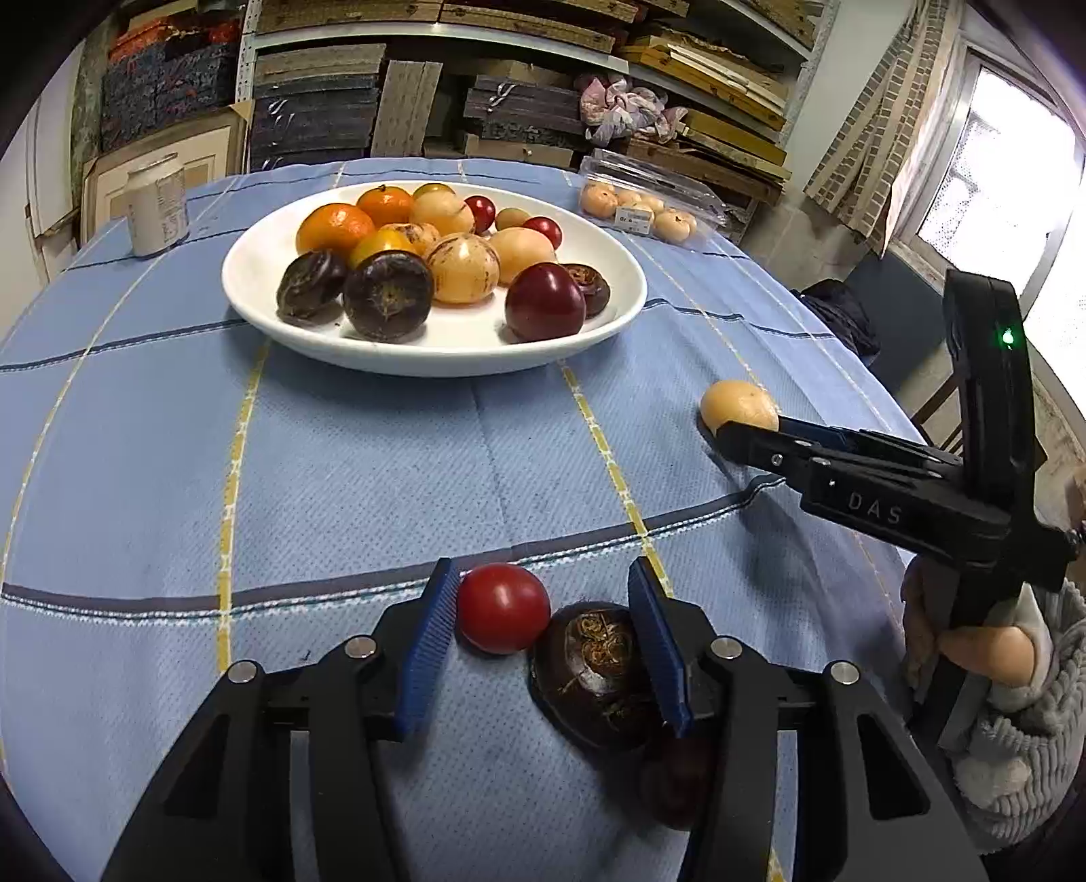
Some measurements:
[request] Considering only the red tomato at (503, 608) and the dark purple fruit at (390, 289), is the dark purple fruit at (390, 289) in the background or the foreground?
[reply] the background
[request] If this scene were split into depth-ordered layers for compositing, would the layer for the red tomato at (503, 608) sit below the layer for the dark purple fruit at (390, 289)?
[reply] no
